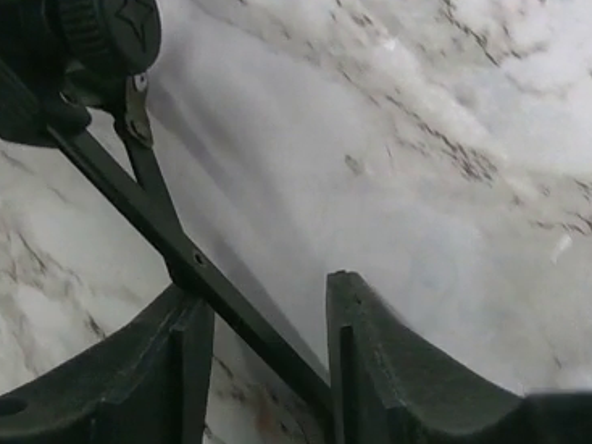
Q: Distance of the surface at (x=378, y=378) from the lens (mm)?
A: About 84 millimeters from the camera.
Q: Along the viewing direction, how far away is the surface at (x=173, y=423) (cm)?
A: About 10.7 centimeters.
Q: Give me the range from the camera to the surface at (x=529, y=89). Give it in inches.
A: Looks like 5.7 inches.
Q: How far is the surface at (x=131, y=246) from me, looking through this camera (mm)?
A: Depth: 172 millimeters.
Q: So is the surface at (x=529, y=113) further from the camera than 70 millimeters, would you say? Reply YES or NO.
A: YES
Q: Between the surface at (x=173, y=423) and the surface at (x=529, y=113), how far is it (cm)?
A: The distance is about 10.2 centimeters.
